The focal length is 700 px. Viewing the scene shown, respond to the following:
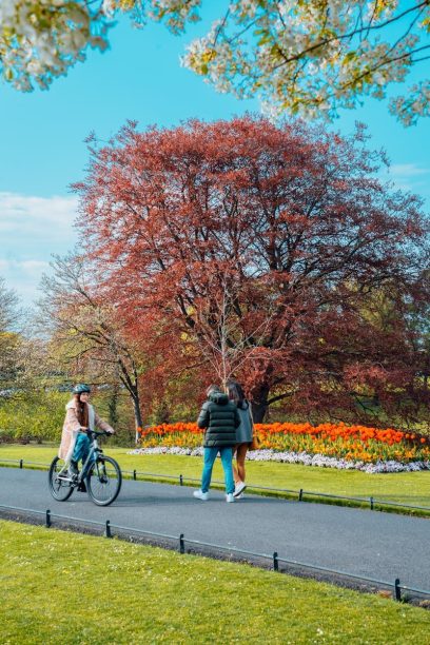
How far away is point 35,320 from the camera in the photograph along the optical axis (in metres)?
31.2

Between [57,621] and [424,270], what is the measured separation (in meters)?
21.5

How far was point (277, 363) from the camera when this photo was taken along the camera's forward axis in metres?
21.7

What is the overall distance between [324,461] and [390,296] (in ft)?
34.4

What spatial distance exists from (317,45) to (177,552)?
5693mm

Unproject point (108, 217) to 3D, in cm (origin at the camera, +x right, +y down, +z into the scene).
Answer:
(-385, -377, 2508)

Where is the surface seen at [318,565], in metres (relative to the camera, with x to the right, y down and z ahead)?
(1.10, 2.58, 7.40)

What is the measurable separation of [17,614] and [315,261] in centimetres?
1940

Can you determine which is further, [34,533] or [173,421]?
[173,421]

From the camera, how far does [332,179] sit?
24875 millimetres

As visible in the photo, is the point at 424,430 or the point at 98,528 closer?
the point at 98,528

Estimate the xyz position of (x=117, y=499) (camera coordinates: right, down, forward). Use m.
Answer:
(-1.67, 3.02, 11.94)

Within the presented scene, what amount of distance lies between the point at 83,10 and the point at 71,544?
6.96 metres

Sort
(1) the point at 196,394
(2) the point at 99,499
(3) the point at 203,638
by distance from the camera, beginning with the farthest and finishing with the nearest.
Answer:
1. (1) the point at 196,394
2. (2) the point at 99,499
3. (3) the point at 203,638

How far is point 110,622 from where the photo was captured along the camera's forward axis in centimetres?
592

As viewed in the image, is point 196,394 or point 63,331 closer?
point 196,394

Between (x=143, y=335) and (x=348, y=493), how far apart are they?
41.4 ft

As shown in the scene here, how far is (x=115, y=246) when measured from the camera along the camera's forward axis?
24.1 meters

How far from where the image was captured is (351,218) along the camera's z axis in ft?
79.9

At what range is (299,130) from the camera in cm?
2566

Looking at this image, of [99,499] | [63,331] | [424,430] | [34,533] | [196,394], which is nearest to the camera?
[34,533]

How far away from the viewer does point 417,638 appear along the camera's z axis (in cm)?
547

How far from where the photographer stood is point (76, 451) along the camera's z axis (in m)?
11.5
